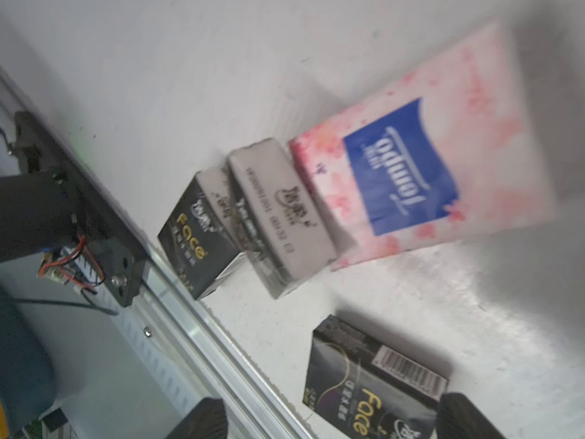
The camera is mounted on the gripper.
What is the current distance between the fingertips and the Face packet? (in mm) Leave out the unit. 48
